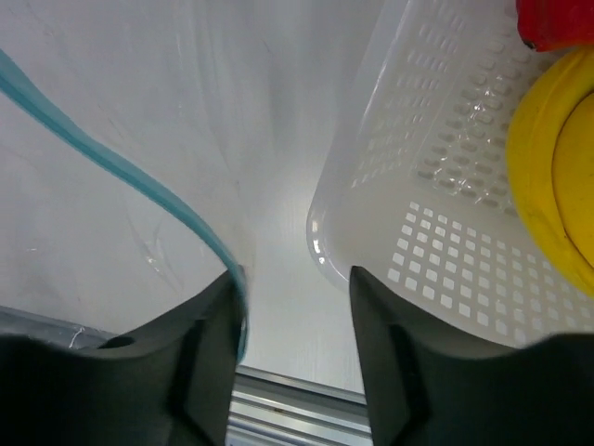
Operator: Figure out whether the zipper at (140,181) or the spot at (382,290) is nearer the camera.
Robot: The spot at (382,290), I think.
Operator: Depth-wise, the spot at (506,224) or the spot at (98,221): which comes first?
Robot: The closer one is the spot at (506,224).
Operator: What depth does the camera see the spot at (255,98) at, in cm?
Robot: It's roughly 27.5 cm from the lens.
